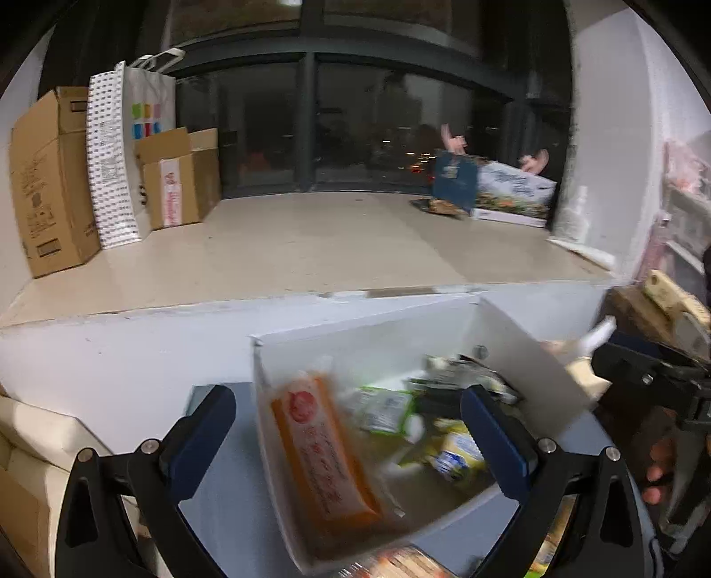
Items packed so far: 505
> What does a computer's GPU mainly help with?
Rendering graphics
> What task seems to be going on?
Sorting packaged items into or out of a box
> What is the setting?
It is an indoor room beside a wide window ledge, with dark windows behind it.
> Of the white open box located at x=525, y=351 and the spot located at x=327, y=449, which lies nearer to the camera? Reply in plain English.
In the comparison between the white open box located at x=525, y=351 and the spot located at x=327, y=449, the closer to the camera is the spot located at x=327, y=449.
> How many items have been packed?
505 items
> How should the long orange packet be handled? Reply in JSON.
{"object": "long orange packet", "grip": "gently around the middle", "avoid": "squeezing hard or tearing the wrapper"}
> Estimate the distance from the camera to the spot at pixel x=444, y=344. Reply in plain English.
The picture puts the spot at pixel x=444, y=344 at a depth of 35.1 cm.
